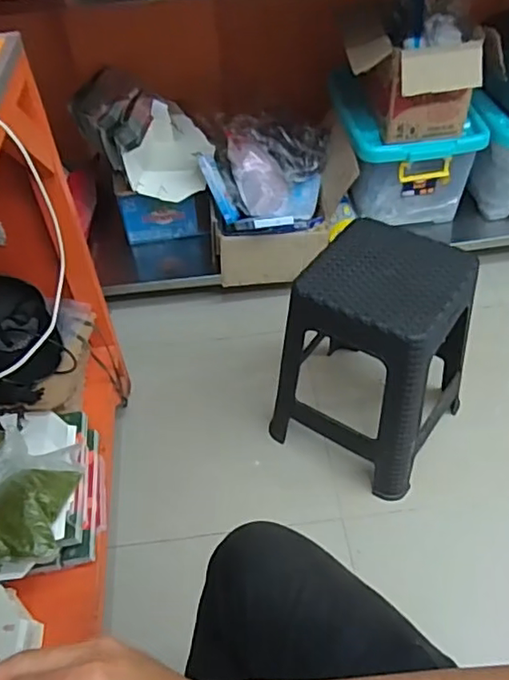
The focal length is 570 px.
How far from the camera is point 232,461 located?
1341 mm

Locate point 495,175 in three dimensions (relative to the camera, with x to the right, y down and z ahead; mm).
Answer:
(663, -450, 1616)

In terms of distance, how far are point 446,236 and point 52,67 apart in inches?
51.34

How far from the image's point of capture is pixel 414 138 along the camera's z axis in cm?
150.5

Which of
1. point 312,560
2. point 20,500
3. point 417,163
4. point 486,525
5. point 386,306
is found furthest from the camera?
point 417,163

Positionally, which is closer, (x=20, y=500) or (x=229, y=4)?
(x=20, y=500)

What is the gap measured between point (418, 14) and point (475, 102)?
11.27 inches

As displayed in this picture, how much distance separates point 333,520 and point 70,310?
72.6 cm

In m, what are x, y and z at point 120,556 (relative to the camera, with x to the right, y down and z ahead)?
(-0.283, 0.456, 1.178)

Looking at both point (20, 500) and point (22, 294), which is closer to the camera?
point (20, 500)

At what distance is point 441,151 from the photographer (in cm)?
152.2

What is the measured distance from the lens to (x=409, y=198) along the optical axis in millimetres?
1695

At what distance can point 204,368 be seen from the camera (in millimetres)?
1837

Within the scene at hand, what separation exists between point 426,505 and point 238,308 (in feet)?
2.712

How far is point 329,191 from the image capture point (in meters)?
1.640

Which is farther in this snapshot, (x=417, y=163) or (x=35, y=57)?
(x=35, y=57)

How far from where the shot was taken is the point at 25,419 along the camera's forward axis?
1.123 metres

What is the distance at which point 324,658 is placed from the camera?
1.734 ft

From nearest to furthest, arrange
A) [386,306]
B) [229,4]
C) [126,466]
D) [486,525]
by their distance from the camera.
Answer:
[386,306] → [486,525] → [126,466] → [229,4]

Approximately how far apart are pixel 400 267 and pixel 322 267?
14.8 centimetres

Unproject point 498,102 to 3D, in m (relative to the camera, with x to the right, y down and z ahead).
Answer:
(0.629, -0.608, 1.529)

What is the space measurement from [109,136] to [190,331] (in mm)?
591

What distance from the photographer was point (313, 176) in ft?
5.518
